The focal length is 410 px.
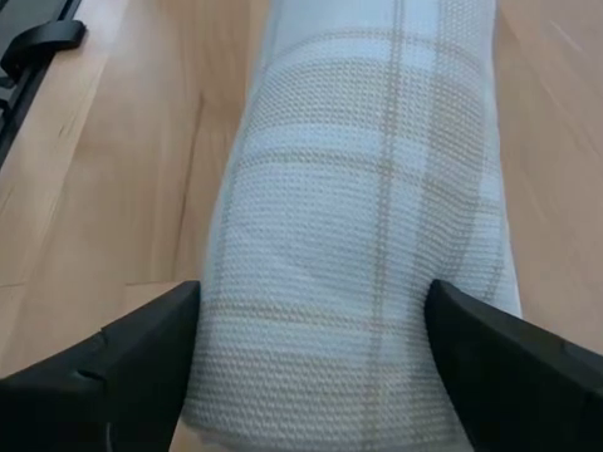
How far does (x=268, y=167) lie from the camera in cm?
10.8

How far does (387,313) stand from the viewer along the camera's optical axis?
0.097 m

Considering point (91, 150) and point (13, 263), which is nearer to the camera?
point (13, 263)

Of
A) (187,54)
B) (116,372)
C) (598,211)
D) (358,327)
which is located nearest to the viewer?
(116,372)

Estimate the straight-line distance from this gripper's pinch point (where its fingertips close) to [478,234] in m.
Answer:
0.046

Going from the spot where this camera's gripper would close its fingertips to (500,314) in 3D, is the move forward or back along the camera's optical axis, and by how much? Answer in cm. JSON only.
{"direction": "back", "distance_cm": 2.2}

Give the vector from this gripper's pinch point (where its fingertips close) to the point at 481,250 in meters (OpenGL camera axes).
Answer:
(0.044, 0.012, -0.002)

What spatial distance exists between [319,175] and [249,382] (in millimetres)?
52

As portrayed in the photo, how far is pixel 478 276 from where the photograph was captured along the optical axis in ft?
0.360

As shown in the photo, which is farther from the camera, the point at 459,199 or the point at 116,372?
the point at 459,199

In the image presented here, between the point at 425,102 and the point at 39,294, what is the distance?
169 mm

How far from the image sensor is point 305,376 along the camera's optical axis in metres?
0.088

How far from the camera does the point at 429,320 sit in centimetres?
10.5

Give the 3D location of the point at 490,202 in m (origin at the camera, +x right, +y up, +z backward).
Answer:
(0.053, 0.007, -0.117)

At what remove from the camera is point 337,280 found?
0.316ft

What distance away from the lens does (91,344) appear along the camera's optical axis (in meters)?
0.066

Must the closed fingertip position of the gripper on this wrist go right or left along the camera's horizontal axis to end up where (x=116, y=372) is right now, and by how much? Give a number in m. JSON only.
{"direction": "left", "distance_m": 0.032}

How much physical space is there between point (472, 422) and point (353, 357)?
0.028 m

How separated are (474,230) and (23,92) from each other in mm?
280

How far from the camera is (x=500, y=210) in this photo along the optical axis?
11.9cm

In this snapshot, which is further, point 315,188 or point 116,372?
point 315,188

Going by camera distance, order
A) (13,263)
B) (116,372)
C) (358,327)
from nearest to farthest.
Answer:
(116,372) → (358,327) → (13,263)

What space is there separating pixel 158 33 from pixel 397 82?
0.206 metres

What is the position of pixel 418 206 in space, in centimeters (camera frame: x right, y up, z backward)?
(3.0, 0.5, -10.7)

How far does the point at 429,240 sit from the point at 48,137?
21.7 centimetres

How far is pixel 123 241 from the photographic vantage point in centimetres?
17.7

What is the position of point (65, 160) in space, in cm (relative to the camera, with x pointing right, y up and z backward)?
(-12.6, 3.5, -21.0)
